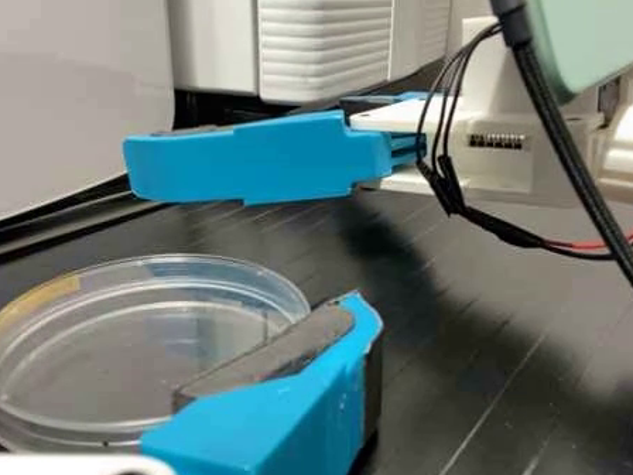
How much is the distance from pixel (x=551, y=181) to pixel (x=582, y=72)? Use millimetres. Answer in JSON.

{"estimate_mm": 69}

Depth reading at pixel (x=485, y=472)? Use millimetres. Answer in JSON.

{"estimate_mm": 159}

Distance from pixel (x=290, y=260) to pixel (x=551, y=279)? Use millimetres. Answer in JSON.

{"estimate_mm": 112}

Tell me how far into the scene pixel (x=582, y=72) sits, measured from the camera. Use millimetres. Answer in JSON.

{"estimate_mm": 151}

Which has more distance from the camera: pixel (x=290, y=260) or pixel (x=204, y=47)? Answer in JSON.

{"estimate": "pixel (x=204, y=47)"}

